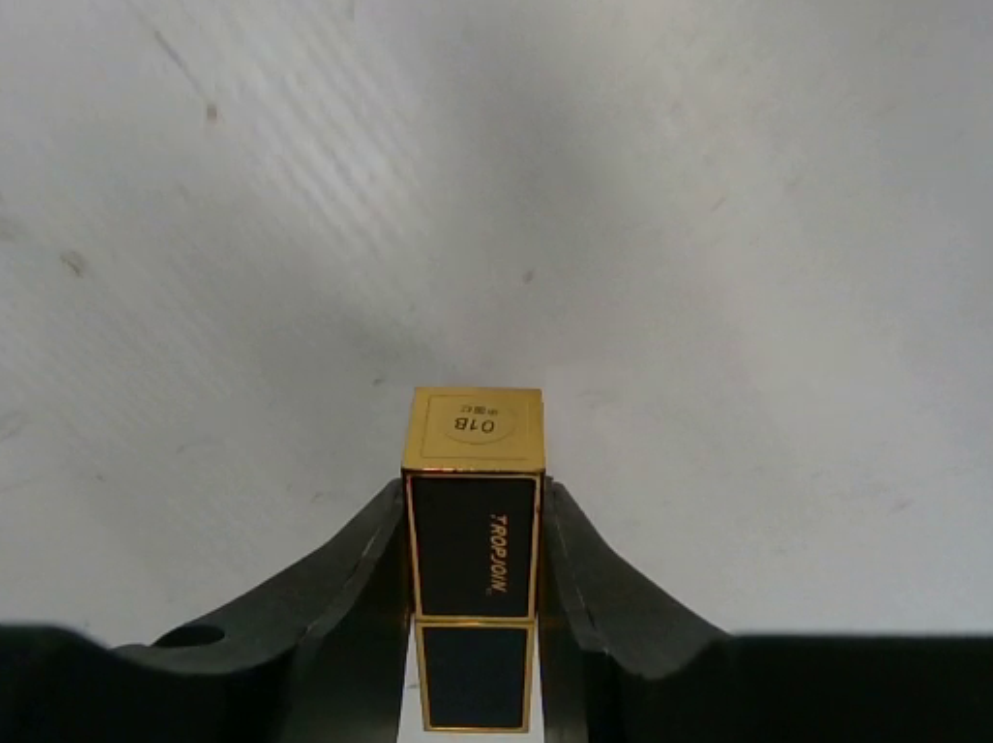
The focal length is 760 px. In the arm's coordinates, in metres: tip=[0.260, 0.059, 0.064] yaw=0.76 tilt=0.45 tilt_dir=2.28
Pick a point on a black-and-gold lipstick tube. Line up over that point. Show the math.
Black-and-gold lipstick tube: at (473, 558)
Spot straight below the gripper: (477, 498)
Error right in the picture ≈ -0.001 m
Error up in the picture ≈ 0.005 m (measured parallel to the ground, though from here the point appears below the landing spot)
Picture right, in the arm's axes = (cos(yaw), sin(yaw)) = (cos(0.76), sin(0.76)) = (0.725, 0.689)
Picture up, in the arm's axes = (-sin(yaw), cos(yaw)) = (-0.689, 0.725)
Move = error right × picture right + error up × picture up = -0.001 × (0.725, 0.689) + 0.005 × (-0.689, 0.725) = (-0.004, 0.003) m
Goal = tip + move = (0.260, 0.059) + (-0.004, 0.003) = (0.256, 0.062) m
Length of the move = √((-0.004)² + 0.003²) = 0.005 m
Lined up already (within 0.02 m)? 0.005 < 0.02, so yes
